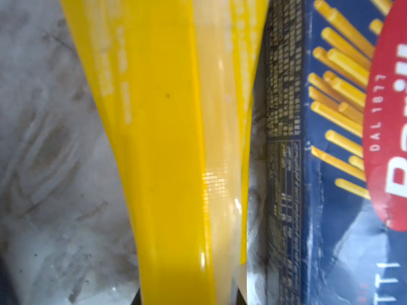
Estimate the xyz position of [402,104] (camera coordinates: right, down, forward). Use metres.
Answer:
(0.069, -0.015, 0.072)

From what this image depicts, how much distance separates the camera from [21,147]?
86 mm

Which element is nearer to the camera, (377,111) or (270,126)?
(377,111)

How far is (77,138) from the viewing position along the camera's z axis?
0.091m

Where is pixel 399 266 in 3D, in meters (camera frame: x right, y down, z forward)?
(0.078, 0.043, 0.078)

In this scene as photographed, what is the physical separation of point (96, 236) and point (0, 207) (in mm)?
47

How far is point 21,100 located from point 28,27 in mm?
30

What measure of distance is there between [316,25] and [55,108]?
0.112 m

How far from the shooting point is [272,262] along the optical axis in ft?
0.320

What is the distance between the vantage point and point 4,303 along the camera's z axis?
0.280 feet

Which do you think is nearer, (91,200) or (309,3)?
(309,3)

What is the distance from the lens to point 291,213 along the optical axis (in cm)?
8.2

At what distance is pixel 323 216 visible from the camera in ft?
0.248

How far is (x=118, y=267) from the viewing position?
0.098m

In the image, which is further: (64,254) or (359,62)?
(64,254)

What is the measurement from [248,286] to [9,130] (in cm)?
14.6

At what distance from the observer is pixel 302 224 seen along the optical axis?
7.8 centimetres
